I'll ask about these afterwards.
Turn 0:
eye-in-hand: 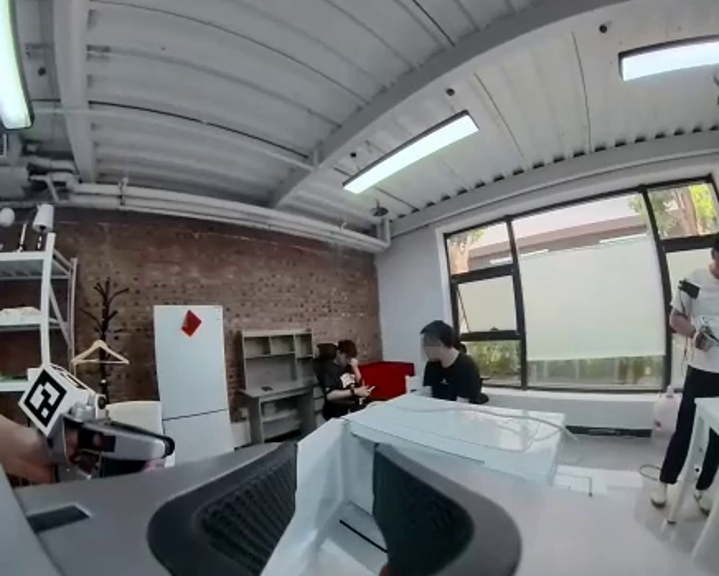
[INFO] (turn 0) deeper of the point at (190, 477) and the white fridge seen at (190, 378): the white fridge seen at (190, 378)
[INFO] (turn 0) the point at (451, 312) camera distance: 3.5 metres
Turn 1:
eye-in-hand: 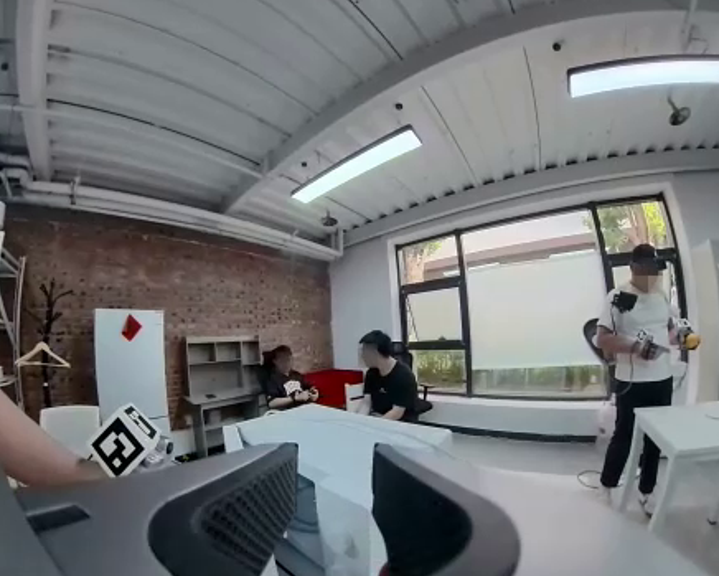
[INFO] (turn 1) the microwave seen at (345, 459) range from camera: 0.4 metres
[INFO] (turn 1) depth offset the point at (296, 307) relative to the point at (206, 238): 0.9 metres
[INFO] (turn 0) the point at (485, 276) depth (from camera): 3.3 metres
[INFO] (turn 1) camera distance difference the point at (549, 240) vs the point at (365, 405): 0.8 metres
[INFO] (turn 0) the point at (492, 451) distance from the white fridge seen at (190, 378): 2.0 metres
